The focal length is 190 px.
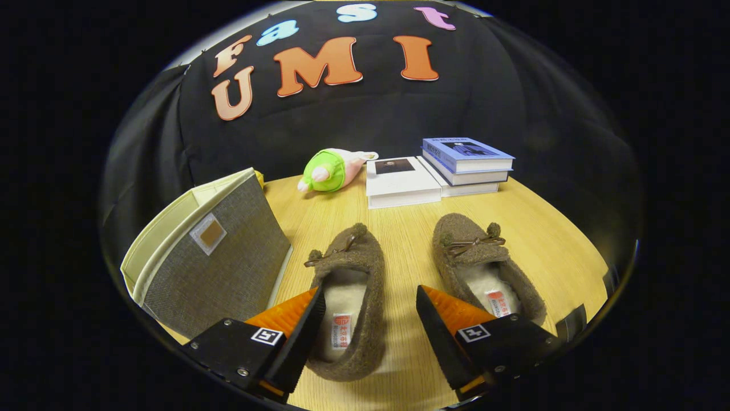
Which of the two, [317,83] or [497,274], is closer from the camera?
[497,274]

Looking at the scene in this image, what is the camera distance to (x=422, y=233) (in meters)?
0.304

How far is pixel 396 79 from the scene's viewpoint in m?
0.540

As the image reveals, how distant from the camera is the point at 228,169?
0.727 m

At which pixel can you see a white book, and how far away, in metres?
(402, 181), 0.421 metres

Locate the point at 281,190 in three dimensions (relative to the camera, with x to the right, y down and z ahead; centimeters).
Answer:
(-30.8, -8.8, 59.3)

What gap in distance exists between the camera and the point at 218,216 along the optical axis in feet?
0.499

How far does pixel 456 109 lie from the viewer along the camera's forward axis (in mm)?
606

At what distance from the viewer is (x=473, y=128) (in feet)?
2.116

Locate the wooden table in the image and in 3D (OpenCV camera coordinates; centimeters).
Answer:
[410,228], at (7.1, 3.1, 32.0)

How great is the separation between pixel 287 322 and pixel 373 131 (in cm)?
74.3

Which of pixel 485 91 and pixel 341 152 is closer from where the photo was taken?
pixel 341 152

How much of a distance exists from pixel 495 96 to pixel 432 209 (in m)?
0.748

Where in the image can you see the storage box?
(211,257)

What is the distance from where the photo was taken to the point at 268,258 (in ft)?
0.774

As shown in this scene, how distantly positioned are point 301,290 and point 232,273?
0.331ft

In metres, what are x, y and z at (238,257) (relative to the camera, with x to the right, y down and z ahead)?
(-0.154, 0.060, 0.173)

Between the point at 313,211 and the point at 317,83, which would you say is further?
the point at 317,83

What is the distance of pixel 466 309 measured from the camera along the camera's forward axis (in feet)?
0.308

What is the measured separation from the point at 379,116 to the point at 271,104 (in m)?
0.465
